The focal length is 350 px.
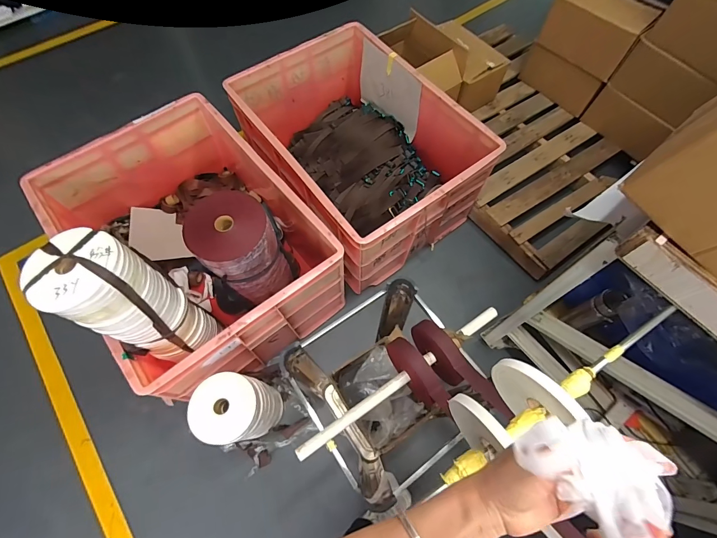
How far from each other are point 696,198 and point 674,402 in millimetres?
519

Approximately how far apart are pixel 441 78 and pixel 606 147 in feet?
2.774

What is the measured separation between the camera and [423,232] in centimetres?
135.2

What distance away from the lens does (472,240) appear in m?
1.479

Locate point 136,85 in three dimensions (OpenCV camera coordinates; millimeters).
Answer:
(-1477, -1220, 2296)

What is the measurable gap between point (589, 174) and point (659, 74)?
0.399 metres

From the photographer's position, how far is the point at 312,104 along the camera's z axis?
1583mm

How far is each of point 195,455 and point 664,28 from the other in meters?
2.151

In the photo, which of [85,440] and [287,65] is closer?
[85,440]

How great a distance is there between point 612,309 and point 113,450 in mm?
1544

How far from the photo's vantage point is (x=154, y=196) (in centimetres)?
138.9

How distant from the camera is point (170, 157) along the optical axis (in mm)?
1322

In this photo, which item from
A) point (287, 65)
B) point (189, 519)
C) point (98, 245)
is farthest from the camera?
point (287, 65)

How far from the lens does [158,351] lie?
2.981 ft

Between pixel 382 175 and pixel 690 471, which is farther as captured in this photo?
pixel 382 175

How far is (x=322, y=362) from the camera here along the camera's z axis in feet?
4.706

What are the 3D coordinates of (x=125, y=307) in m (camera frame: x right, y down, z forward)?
(-0.473, 0.079, 0.699)

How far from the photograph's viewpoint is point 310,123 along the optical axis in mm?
1629

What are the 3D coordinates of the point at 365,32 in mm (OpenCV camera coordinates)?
(28, -942, 1377)

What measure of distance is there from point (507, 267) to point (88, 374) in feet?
5.360

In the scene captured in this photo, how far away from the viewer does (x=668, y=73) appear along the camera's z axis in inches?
47.89

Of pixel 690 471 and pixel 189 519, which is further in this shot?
pixel 189 519

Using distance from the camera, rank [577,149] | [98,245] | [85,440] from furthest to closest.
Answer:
[577,149] > [85,440] > [98,245]
